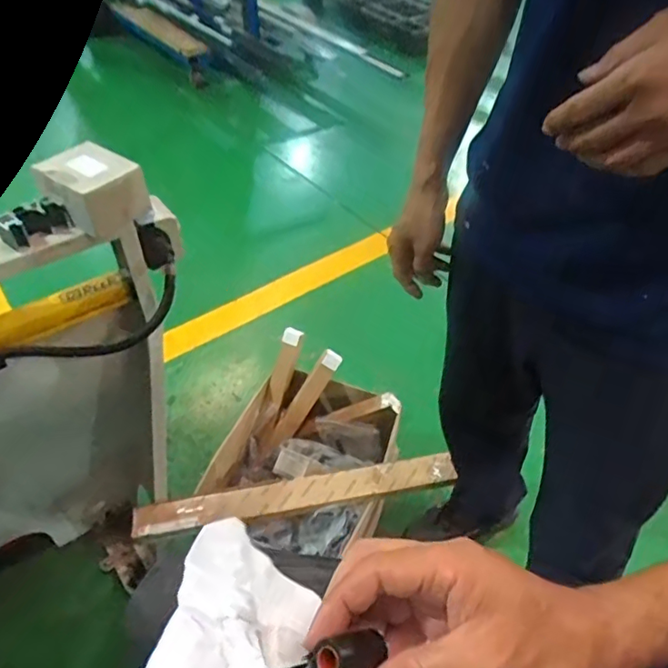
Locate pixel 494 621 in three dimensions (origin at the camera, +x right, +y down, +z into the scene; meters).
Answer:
(0.079, 0.140, 0.274)

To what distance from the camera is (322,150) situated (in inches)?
104.15

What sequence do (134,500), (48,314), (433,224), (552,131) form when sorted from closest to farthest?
(552,131) < (433,224) < (48,314) < (134,500)

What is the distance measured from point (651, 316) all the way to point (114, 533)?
1.16 metres

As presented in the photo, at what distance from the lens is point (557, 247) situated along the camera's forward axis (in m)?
0.55

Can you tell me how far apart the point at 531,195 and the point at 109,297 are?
659 millimetres

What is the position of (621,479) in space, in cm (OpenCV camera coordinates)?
(36.6, 18.5, 71.3)

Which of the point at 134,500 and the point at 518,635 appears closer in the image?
the point at 518,635

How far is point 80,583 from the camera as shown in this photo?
124.8 centimetres

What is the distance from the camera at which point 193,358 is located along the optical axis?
1680 millimetres

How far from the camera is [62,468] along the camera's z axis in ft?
3.59

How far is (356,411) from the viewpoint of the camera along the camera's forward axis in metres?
1.25

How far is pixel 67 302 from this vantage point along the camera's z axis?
2.864 ft

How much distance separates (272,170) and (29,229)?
1975mm

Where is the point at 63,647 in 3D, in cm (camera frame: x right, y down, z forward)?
(-56.9, 65.9, 120.1)

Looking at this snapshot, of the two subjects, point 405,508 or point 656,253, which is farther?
point 405,508

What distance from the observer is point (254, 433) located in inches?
51.81

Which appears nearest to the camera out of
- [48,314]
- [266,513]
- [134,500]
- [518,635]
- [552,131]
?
[518,635]

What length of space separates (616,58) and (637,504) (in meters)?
0.55

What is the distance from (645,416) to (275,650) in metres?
0.50

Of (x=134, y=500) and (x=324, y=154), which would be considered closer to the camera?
(x=134, y=500)

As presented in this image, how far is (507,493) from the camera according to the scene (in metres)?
1.06

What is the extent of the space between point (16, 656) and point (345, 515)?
75.1 cm
